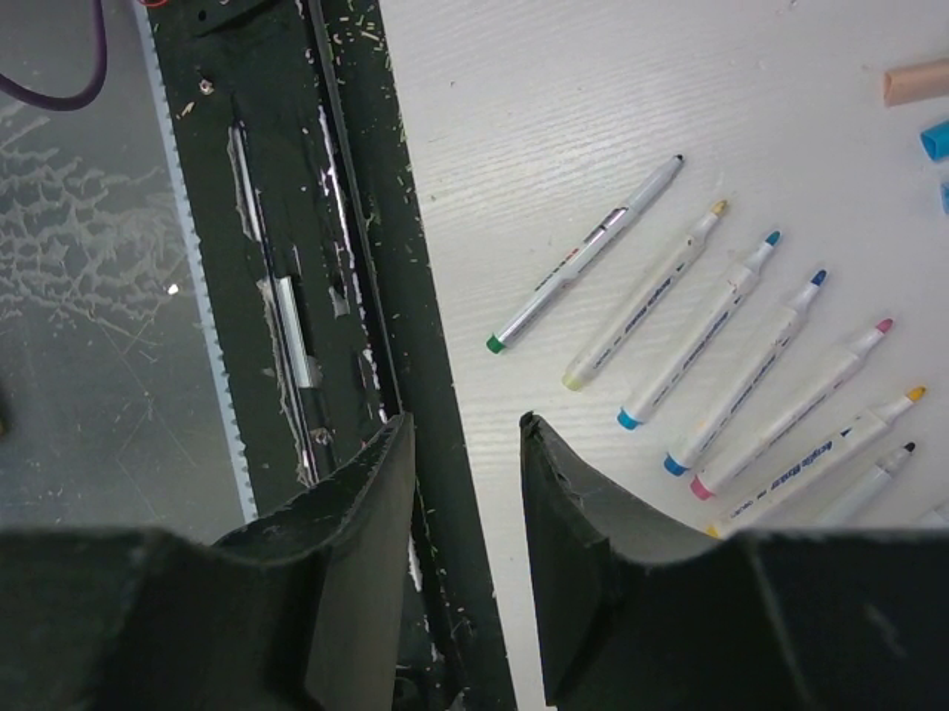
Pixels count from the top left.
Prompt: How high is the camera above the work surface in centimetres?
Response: 29.1 centimetres.

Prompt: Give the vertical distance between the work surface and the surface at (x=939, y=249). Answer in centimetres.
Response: 0.0 centimetres.

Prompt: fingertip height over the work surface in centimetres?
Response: 15.6 centimetres.

